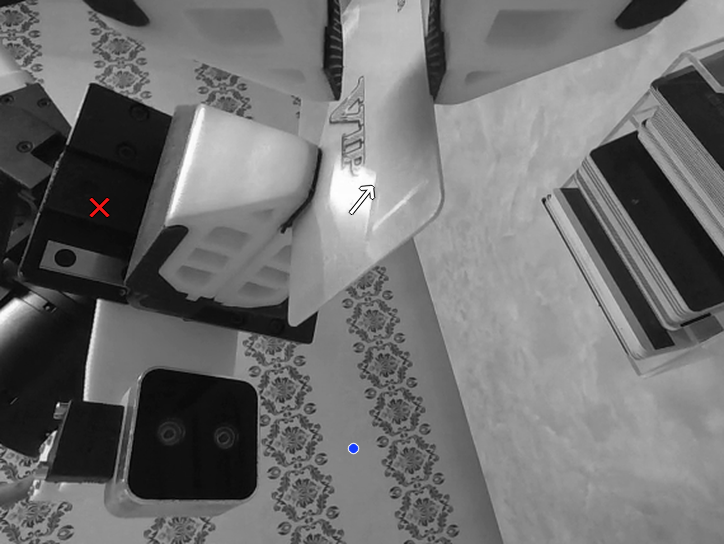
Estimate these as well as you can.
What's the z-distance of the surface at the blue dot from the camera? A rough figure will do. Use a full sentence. From where the picture was taken, the surface at the blue dot is about 61 centimeters away.
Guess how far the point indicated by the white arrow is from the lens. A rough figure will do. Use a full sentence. The point indicated by the white arrow has a depth from the camera of 10 centimeters.
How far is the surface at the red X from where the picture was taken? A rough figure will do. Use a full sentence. The camera sees the surface at the red X at a depth of 17 centimeters.
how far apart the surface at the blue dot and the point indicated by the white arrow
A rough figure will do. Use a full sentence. The vector from the surface at the blue dot to the point indicated by the white arrow has a length of 56 centimeters.
